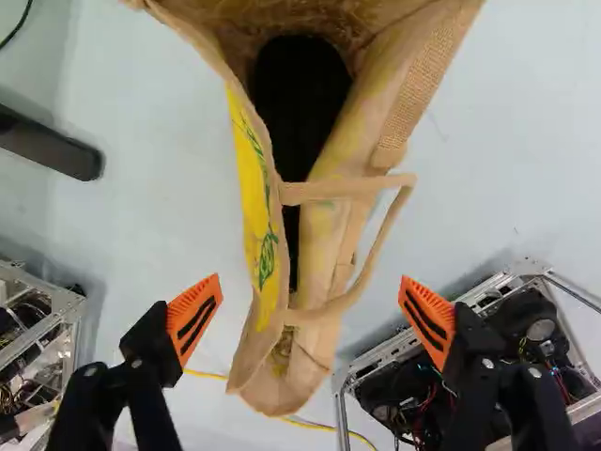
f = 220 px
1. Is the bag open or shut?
The bag is open.
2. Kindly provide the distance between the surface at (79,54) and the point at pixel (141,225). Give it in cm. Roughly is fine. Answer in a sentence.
The vector from the surface at (79,54) to the point at pixel (141,225) has a length of 32 cm.
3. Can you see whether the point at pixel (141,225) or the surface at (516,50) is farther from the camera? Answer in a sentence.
Comparing the point at pixel (141,225) with the surface at (516,50), the object at greater depth is the point at pixel (141,225).
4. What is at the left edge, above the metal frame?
It is a long black object with a rounded end.
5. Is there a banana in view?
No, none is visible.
